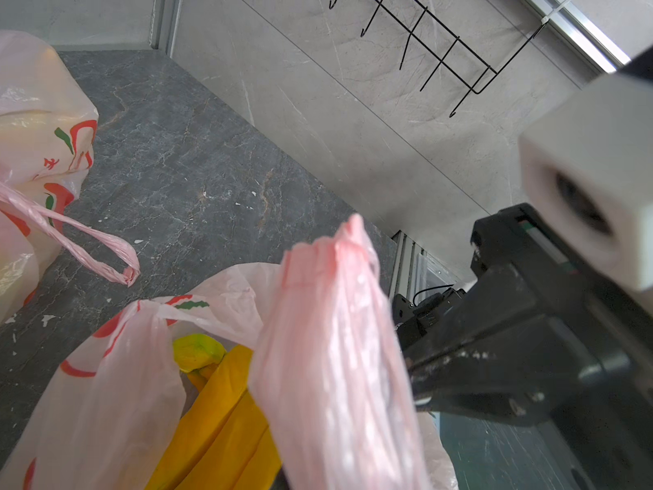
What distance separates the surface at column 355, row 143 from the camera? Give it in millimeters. 650 mm
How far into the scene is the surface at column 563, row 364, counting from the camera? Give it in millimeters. 86 mm
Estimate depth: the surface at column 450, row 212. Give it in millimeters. 663 mm
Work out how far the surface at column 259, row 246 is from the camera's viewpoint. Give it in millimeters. 447 mm
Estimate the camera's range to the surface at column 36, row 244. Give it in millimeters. 222 mm
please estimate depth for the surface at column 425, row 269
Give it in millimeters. 689 mm
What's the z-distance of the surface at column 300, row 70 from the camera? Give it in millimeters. 602 mm
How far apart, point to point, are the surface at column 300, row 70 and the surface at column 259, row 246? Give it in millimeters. 403 mm
